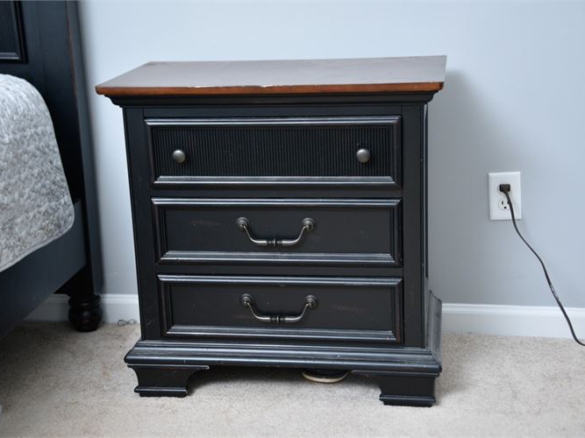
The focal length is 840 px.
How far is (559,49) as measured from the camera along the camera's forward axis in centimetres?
168

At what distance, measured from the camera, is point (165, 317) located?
1.59 metres

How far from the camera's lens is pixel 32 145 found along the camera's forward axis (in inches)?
64.5

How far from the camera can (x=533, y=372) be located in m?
1.65

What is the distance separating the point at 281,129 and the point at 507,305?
711 mm

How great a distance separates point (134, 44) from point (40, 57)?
0.20 meters

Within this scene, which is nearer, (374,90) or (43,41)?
(374,90)

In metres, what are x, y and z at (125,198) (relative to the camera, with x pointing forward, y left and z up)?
(1.91, 0.38, 0.05)

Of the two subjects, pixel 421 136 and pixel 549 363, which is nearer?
pixel 421 136

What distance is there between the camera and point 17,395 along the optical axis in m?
1.64

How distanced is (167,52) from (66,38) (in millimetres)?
213

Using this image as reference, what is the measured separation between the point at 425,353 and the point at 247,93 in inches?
22.2

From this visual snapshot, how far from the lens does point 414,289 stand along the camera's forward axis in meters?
1.49

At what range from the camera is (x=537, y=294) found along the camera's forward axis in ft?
5.96

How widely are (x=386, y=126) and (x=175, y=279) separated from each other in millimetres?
484

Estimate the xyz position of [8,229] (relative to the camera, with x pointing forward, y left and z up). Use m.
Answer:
(1.52, 0.51, -0.02)

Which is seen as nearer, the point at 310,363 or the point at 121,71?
the point at 310,363

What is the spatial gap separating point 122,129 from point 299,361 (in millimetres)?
678

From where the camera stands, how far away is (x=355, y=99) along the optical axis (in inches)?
55.1

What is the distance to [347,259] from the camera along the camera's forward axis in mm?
1501

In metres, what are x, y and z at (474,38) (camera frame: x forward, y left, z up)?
(1.70, -0.37, 0.37)
